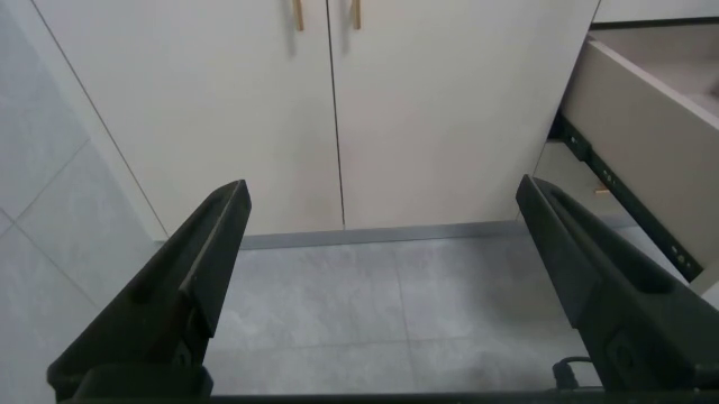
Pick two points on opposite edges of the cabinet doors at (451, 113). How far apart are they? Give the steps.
True size ≈ 41.5 cm
Opposite edges: (336, 113), (553, 113)
Size in the image = 553 - 336 = 217 px
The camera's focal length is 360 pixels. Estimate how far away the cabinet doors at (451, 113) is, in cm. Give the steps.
Distance = focal length · true size / size in the image = 360 · 41.5 / 217 = 68.8 cm
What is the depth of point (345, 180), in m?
0.781
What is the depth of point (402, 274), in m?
0.953
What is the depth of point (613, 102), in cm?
57.2
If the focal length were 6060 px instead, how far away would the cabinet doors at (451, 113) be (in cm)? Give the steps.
Distance = focal length · true size / size in the image = 6060 · 41.5 / 217 = 1158.9 cm
